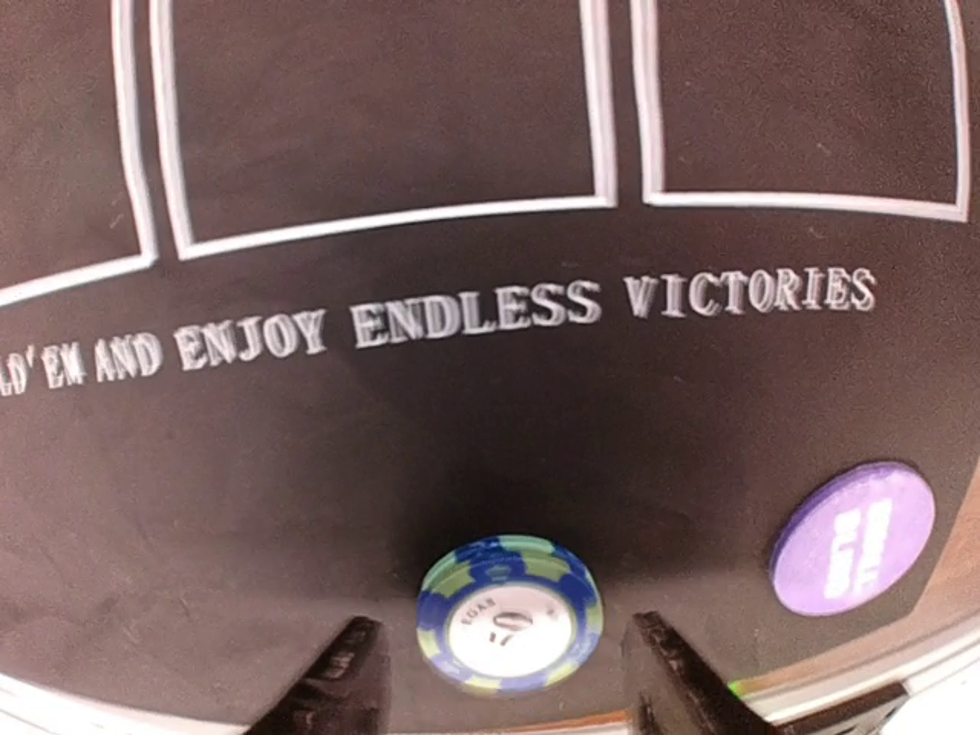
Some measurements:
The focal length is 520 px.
**Question:** How far does the arm still need to advance before the fingertips are even with the purple button at pixel [859, 532]?
**Answer:** ~13 mm

**Question:** What left-right and up-down translation of the end effector aligns it with the purple button at pixel [859, 532], leaving depth alone?
**Answer:** 86 mm right / 9 mm up

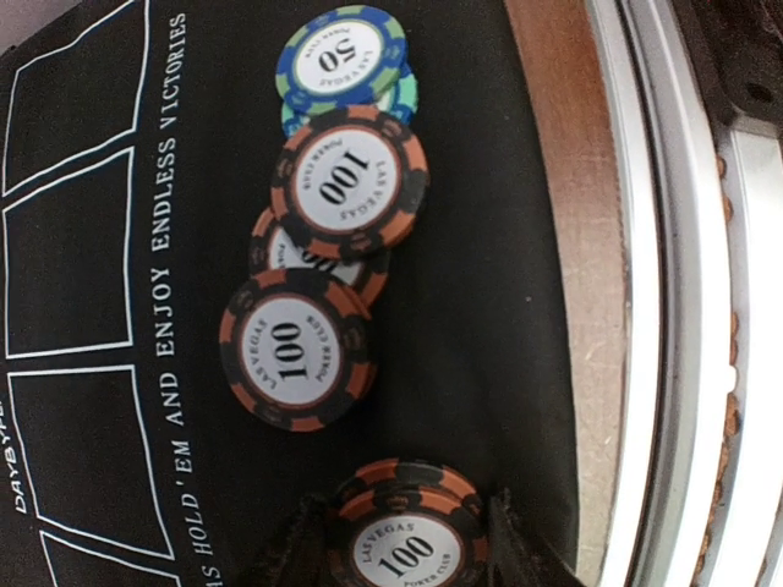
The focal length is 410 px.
**Question:** How far does the arm still need to advance before the fingertips are even with the blue-edged chip at pixel [344, 58]?
**Answer:** ~58 mm

**Question:** What left-right and up-down translation of the end effector aligns it with the blue-edged chip at pixel [344, 58], leaving depth alone?
**Answer:** 18 mm left / 107 mm up

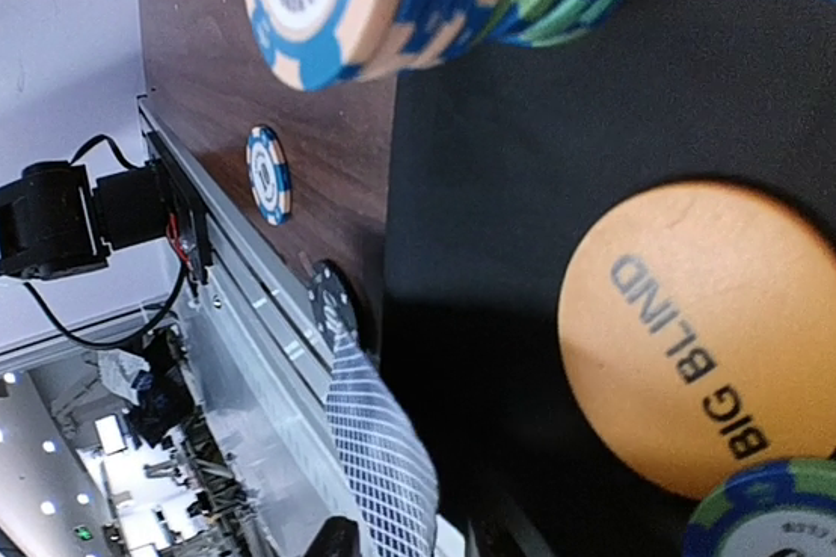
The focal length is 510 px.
**Question:** What left-right and up-down translation of the end effector aligns it with the orange button disc at pixel [714, 331], leaving depth alone?
**Answer:** 39 mm right / 55 mm up

